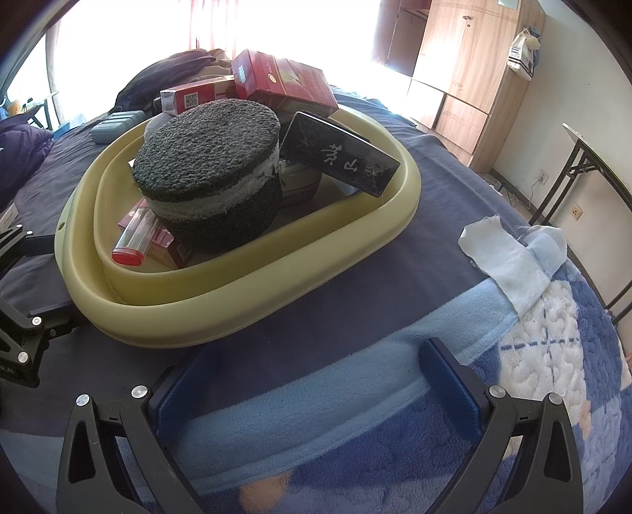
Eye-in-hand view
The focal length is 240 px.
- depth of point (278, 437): 103 millimetres
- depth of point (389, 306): 154 millimetres
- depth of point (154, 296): 99 millimetres
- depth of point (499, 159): 1435 millimetres
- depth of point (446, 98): 1238 millimetres
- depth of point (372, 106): 371 millimetres
